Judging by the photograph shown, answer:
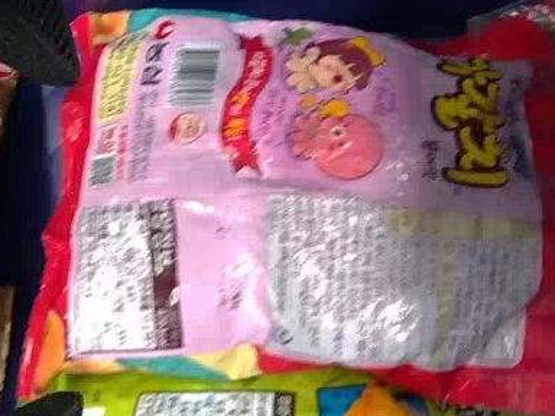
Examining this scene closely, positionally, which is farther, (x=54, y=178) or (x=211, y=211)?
(x=54, y=178)

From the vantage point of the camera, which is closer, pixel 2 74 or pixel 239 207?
pixel 239 207

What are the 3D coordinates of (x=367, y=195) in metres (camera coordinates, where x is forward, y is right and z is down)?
(0.209, 0.033, -0.004)

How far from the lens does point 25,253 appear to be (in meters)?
0.29

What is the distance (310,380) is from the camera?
223 mm

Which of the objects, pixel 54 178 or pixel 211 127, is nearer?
pixel 211 127

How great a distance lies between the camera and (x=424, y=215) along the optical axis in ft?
0.68

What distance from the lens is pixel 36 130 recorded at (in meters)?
0.31

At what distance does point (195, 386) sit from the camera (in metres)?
0.23

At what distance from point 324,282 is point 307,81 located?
0.257ft

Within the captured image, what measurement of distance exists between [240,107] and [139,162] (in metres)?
0.04

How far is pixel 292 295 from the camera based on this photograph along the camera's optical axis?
0.21 meters

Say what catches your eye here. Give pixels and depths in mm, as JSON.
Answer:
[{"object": "pink-and-red snack bag", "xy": [336, 197], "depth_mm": 209}]

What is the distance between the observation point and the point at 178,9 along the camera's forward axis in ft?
0.86

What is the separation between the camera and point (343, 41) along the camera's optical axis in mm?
230

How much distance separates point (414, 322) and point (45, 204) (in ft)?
0.65

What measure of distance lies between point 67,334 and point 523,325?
0.565 ft

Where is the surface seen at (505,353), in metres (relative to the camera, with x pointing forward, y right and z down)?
(0.206, 0.085, 0.055)
